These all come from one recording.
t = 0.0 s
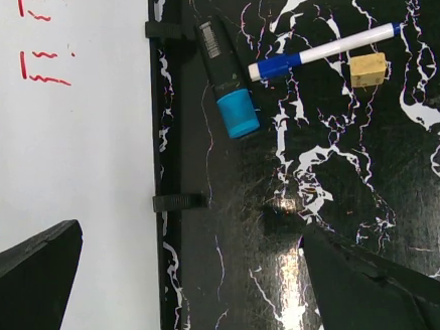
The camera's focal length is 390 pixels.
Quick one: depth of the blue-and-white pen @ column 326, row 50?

303mm

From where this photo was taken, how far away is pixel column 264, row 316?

311mm

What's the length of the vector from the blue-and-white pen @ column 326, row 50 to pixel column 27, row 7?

221mm

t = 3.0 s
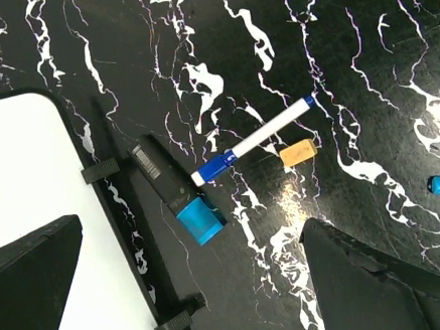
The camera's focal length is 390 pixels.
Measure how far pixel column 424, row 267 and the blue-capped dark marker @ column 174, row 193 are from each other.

194mm

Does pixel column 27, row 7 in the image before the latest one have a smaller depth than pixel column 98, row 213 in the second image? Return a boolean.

True

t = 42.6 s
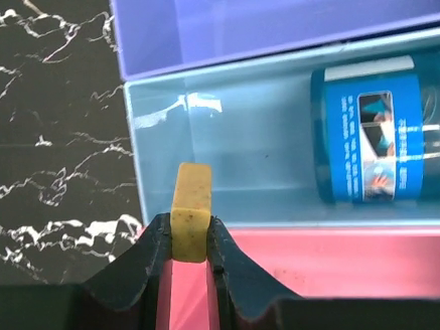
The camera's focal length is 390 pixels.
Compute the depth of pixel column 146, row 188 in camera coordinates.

198mm

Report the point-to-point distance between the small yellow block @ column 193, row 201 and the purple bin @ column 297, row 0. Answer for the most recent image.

146mm

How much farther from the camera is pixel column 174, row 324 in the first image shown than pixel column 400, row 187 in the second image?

48mm

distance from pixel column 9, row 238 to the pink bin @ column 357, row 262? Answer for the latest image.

285mm

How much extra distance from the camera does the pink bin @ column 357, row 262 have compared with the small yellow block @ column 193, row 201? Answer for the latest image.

104mm

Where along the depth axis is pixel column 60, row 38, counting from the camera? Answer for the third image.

281mm

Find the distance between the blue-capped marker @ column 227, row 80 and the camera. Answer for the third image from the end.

318mm

